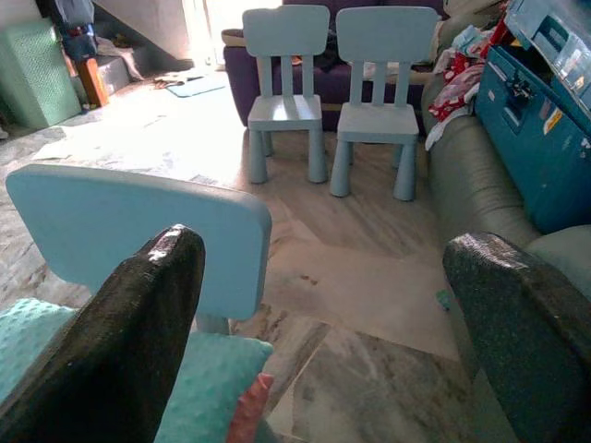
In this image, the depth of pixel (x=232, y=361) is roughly 47 centimetres.
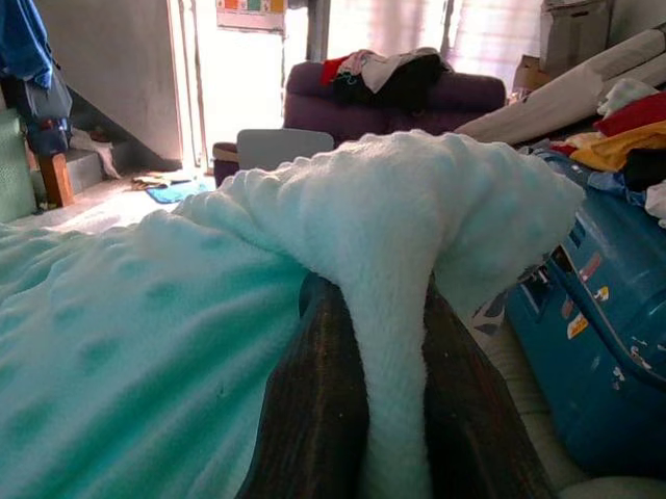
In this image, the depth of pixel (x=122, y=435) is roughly 8 centimetres.
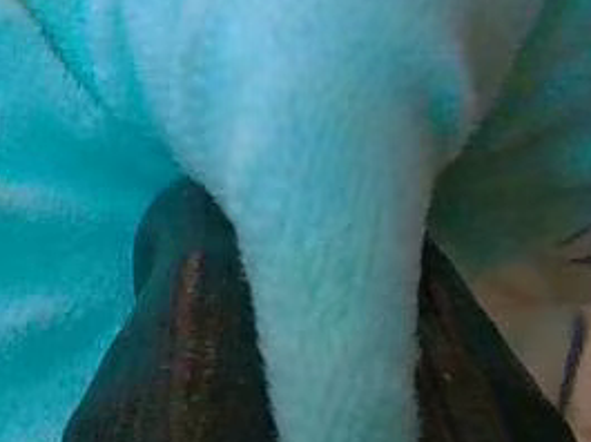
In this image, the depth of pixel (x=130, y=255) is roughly 10 centimetres.
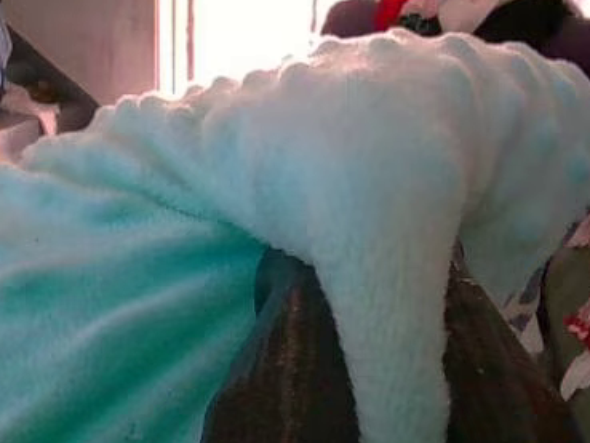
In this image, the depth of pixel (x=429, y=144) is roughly 8 centimetres.
